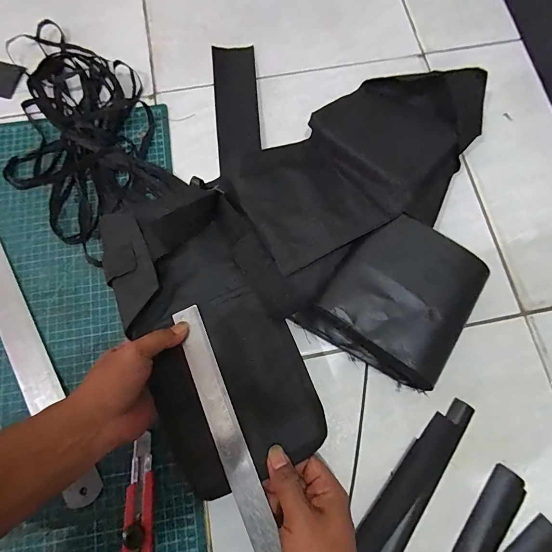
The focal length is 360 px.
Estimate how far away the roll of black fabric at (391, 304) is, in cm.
41.0
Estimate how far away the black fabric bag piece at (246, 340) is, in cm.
38.2
